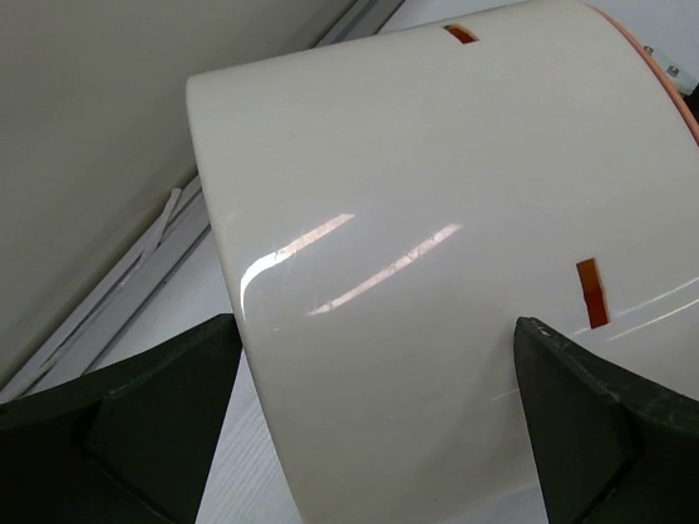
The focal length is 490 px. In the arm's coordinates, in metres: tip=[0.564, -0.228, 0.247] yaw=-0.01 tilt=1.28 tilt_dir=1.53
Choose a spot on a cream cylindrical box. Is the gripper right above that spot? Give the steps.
Cream cylindrical box: pixel (464, 218)
Going straight down, the gripper lands at: (374, 328)
Offset right in the image ≈ 0.024 m
Offset up in the image ≈ 0.026 m
Image right, in the arm's axes = (cos(yaw), sin(yaw)) = (cos(-0.01), sin(-0.01)) = (1.000, -0.010)
Image up, in the arm's axes = (-sin(yaw), cos(yaw)) = (0.010, 1.000)
Move = offset right * image right + offset up * image up = 0.024 * (1.000, -0.010) + 0.026 * (0.010, 1.000) = (0.024, 0.026) m
Goal = tip + move = (0.564, -0.228) + (0.024, 0.026) = (0.588, -0.202) m
Distance to move = sqrt(0.024^2 + 0.026^2) = 0.035 m
Lined up (within 0.02 m)? 0.035 >= 0.02, so no
